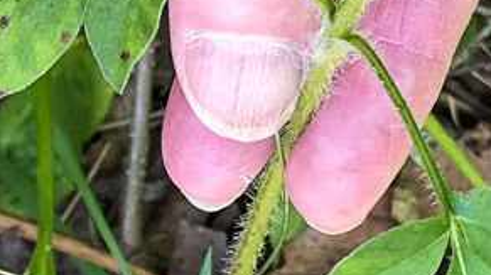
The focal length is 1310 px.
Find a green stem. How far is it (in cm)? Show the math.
Position in the image: (407, 120)
Opposite edges: (356, 34), (454, 213)
Size in pixels = √((454 − 356)² + (213 − 34)²) = 204 px
True size ≈ 2.3 cm
Depth = focal length × true size ÷ size in pixels = 1310 × 2.3 ÷ 204 = 14.8 cm
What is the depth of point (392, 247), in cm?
14.9
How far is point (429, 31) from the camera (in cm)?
20.0
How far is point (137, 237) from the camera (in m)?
0.231
